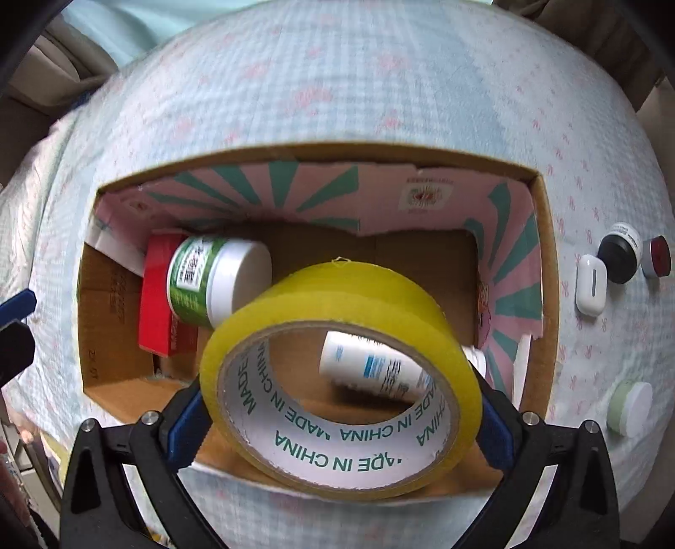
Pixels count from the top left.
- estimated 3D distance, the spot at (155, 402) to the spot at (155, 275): 10cm
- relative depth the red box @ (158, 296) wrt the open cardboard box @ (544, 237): 8cm
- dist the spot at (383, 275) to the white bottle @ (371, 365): 8cm
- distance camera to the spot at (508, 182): 11cm
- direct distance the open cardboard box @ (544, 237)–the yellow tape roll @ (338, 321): 11cm
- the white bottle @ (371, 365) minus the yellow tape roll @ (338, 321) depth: 8cm
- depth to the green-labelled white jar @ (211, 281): 14cm
